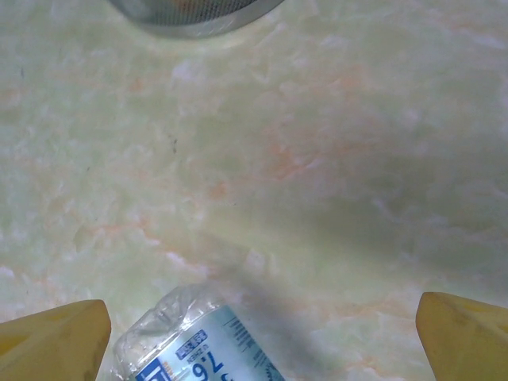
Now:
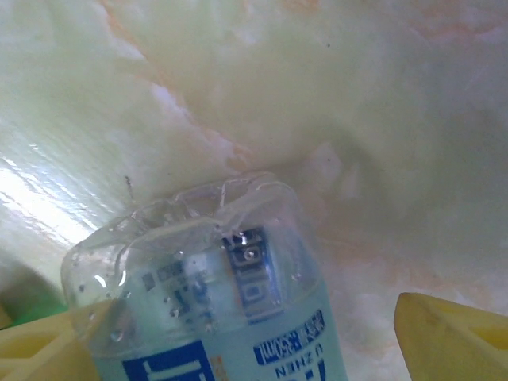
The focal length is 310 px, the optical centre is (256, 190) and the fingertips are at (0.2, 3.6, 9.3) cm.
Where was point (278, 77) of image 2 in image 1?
[217, 227]
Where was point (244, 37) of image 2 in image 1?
[198, 216]
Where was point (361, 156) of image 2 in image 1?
[272, 249]
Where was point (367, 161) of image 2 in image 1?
[277, 250]
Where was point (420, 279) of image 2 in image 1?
[345, 310]
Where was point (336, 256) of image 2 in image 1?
[284, 311]
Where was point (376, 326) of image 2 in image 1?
[331, 352]
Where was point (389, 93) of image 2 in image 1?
[273, 212]
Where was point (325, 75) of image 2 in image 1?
[238, 217]
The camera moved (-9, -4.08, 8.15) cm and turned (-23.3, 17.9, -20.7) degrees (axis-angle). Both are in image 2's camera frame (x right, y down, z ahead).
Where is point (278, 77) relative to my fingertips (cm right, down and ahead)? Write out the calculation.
In image 1: (217, 227)
Lens distortion: small
With the camera's turn undone = (217, 227) rotated by (23.3, -17.9, 20.7) degrees = (120, 58)
Disparity in x = 120 - 278 = -158 px
Pixels from centre = 120 - 256 = -136 px
Depth = (focal length * move right - pixels from centre * move ahead) / disparity = (310 * (-9) - (-136) * 8.15) / (-158) = (-2790 - (-1108.4)) / (-158) = -1681.6 / (-158) = 10.6 cm
Right of the camera = (x - centre x) * depth / focal length = (278 - 256) * 10.6 / 310 = 0.8 cm
Down from the camera = (y - centre y) * depth / focal length = (77 - 190) * 10.6 / 310 = -3.9 cm
From the fingertips = (right, down, depth) - fingertips = (0.8, -3.9, 10.6) - (0.2, 3.6, 9.3) = (0.6, -7.5, 1.3) cm
Would the fingertips close on that exact spot? no
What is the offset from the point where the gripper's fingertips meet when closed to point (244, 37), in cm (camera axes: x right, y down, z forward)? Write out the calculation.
In image 1: (198, 216)
Lens distortion: small
With the camera's turn undone = (198, 216) rotated by (23.3, -17.9, 20.7) degrees = (99, 35)
Disparity in x = 99 - 244 = -145 px
Pixels from centre = 99 - 256 = -157 px
Depth = (focal length * move right - pixels from centre * move ahead) / disparity = (310 * (-9) - (-157) * 8.15) / (-145) = (-2790 - (-1279.55)) / (-145) = -1510.45 / (-145) = 10.4 cm
Right of the camera = (x - centre x) * depth / focal length = (244 - 256) * 10.4 / 310 = -0.4 cm
Down from the camera = (y - centre y) * depth / focal length = (37 - 190) * 10.4 / 310 = -5.1 cm
From the fingertips = (right, down, depth) - fingertips = (-0.4, -5.1, 10.4) - (0.2, 3.6, 9.3) = (-0.6, -8.7, 1.1) cm
Would the fingertips close on that exact spot? no
